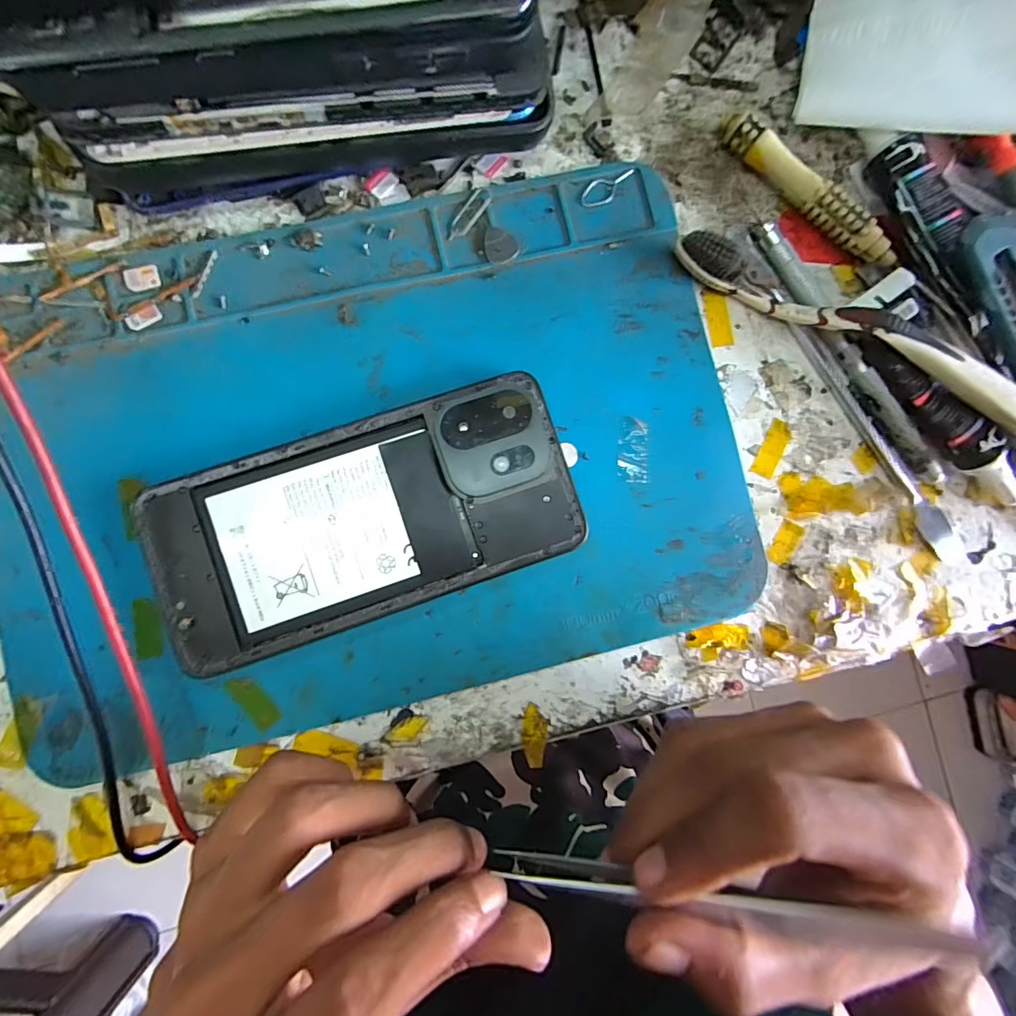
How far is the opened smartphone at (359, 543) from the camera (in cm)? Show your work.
Edges: (155, 589), (563, 452)
True size across the line of sight ≈ 16.9 cm
Size in pixels = sqrt((563 - 155)^2 + (589 - 452)^2) = 430 px
Focal length ≈ 480 px
Distance from the camera = focal length * true size / size in pixels = 480 * 16.9 / 430 = 18.9 cm
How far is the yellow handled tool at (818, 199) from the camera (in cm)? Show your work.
Edges: (724, 119), (896, 266)
True size across the line of sight ≈ 9.7 cm
Size in pixels = sqrt((896 - 724)^2 + (266 - 119)^2) = 226 px
Distance from the camera = focal length * true size / size in pixels = 480 * 9.7 / 226 = 20.6 cm
